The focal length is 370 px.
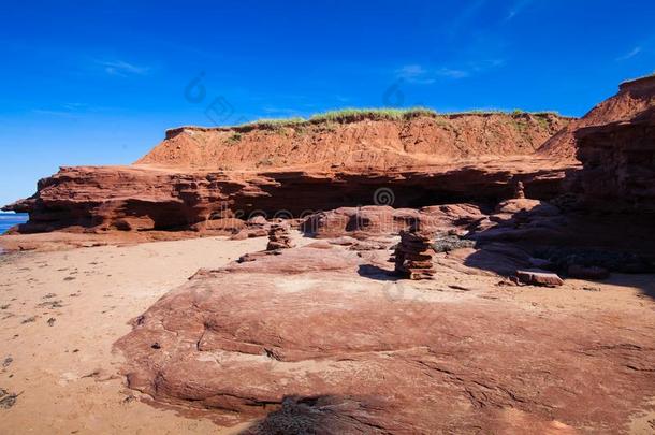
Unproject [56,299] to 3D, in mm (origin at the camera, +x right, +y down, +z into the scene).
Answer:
(-6372, 1918, 8711)

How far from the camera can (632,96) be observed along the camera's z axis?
23.3 meters

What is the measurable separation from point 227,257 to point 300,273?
6582 millimetres

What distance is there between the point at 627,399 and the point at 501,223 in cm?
1053

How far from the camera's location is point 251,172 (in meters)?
22.9

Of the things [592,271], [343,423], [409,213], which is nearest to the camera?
[343,423]

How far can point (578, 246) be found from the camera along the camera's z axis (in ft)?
35.6

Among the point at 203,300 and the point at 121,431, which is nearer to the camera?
the point at 121,431

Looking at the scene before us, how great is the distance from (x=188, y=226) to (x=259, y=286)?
54.2ft

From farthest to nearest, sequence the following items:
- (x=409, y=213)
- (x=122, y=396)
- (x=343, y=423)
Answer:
(x=409, y=213)
(x=122, y=396)
(x=343, y=423)

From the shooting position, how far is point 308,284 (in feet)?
24.3

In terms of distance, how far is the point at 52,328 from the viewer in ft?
22.0

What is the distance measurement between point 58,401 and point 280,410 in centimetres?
272

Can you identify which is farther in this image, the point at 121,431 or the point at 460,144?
the point at 460,144

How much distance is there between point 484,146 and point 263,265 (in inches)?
972

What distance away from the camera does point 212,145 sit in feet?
109

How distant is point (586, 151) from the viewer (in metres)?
12.0

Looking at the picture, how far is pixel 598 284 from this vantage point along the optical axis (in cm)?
789

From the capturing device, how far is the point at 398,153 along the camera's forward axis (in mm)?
27141

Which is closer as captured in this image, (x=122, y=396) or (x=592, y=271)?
(x=122, y=396)

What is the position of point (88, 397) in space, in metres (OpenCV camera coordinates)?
(-2.79, 2.11, 4.34)

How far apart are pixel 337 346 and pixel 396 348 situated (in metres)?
0.76

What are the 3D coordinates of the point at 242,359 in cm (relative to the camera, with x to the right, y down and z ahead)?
(-109, 181, 473)
